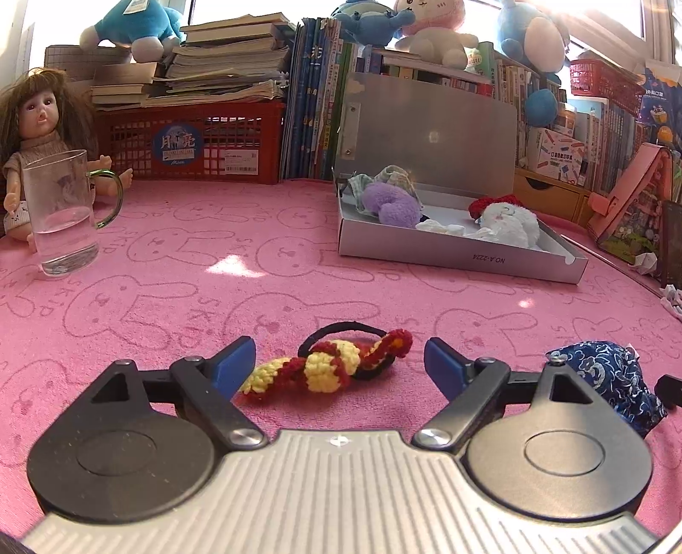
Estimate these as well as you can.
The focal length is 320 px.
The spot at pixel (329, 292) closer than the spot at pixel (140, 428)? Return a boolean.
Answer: False
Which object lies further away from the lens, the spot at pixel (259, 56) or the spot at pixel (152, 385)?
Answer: spot at pixel (259, 56)
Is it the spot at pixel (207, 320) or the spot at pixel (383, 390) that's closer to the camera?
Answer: spot at pixel (383, 390)
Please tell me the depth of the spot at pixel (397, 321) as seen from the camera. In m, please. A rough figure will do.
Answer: 0.22
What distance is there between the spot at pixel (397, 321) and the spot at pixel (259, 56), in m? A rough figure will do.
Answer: 0.46
